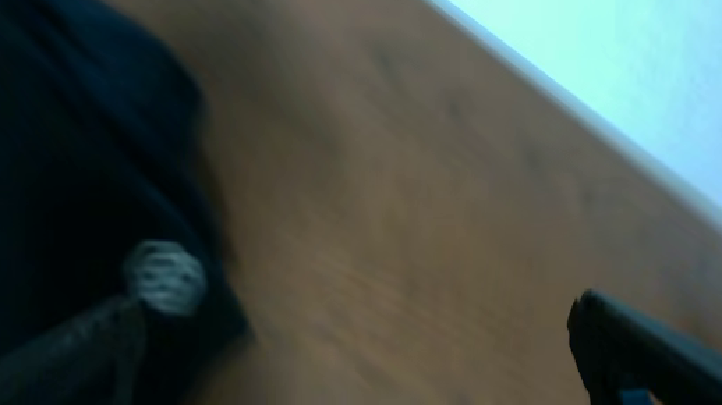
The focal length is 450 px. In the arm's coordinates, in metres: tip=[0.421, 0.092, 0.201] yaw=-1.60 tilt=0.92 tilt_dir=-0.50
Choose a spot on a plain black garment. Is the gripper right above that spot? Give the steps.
Plain black garment: pixel (56, 100)
Where the gripper would land: (212, 311)
Gap right in the image ≈ -0.071 m
Gap up in the image ≈ 0.079 m
Image right, in the arm's axes = (cos(yaw), sin(yaw)) = (cos(-1.60), sin(-1.60)) = (-0.029, -1.000)
Image up, in the arm's axes = (-sin(yaw), cos(yaw)) = (1.000, -0.029)
Move = gap right × image right + gap up × image up = -0.071 × (-0.029, -1.000) + 0.079 × (1.000, -0.029) = (0.081, 0.069) m
New position = tip + move = (0.421, 0.092) + (0.081, 0.069) = (0.502, 0.161) m
Length of the move = √(0.081² + 0.069²) = 0.106 m
Lined up (within 0.02 m)? 0.106 ≥ 0.02, so no
